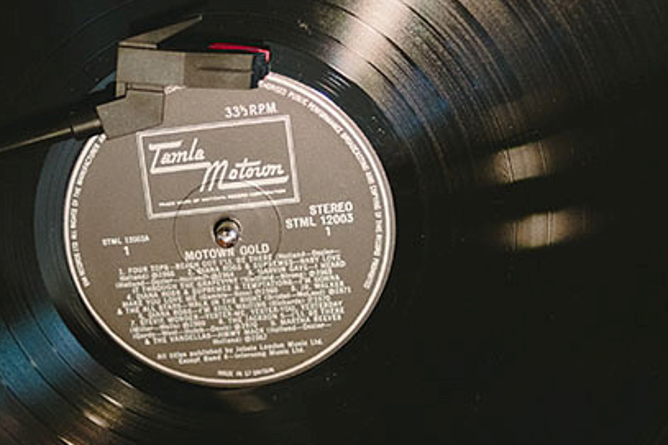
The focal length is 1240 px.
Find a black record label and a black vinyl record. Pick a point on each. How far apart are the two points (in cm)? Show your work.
Black record label: at (232, 232), depth ~ 39.8 cm
Black vinyl record: at (366, 268), depth ~ 40.1 cm
Gap in the image plane ~ 4.5 cm
Depth gap = 40.1 - 39.8 = 0.3 cm
Straight-line distance = sqrt(gap in the image plane**2 + depth gap**2) = sqrt(4.5**2 + 0.3**2) = 4.5 cm
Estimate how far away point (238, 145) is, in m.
0.40
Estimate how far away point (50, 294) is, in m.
0.40
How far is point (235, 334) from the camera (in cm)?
40.6
